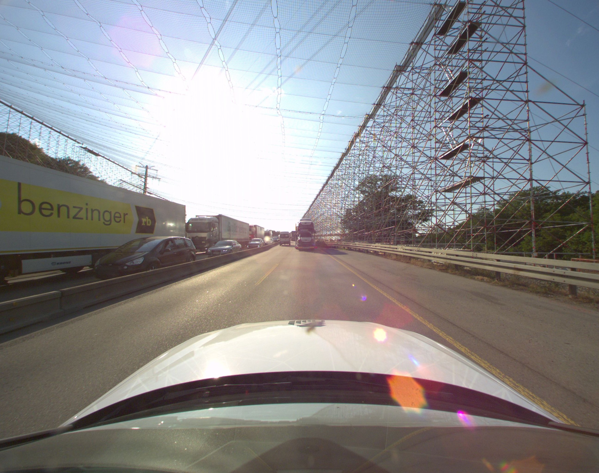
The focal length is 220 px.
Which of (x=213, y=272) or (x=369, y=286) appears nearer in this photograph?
(x=369, y=286)

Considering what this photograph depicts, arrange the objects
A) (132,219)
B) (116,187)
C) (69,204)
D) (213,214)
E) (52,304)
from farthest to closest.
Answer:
(213,214)
(132,219)
(116,187)
(69,204)
(52,304)

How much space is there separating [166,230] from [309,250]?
15.6m

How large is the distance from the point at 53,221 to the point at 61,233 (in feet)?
1.59

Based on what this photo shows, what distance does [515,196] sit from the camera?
11765mm

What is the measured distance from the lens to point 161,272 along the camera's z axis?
25.4 feet

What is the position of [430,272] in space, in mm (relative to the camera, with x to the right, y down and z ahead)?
(5186, 1511, 9165)

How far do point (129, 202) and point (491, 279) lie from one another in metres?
15.7

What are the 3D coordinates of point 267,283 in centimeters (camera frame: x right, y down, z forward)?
(-120, 158, 746)

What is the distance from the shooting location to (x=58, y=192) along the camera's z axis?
7974 mm

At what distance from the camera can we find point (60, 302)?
180 inches

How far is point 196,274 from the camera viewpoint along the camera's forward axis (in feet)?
32.0

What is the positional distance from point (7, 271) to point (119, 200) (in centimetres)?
464

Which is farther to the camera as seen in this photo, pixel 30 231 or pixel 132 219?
pixel 132 219

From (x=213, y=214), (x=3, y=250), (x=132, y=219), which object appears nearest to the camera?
(x=3, y=250)

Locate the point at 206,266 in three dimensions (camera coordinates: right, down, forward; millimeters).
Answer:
(-4944, 1565, 11447)

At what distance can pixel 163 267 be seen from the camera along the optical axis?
9117 mm

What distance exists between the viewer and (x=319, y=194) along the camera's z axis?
7616 centimetres

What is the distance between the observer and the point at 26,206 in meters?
7.05

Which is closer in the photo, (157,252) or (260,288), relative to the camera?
(260,288)

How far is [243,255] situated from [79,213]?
34.6ft

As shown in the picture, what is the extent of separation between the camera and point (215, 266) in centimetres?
1232

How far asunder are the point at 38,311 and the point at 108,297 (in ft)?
4.55
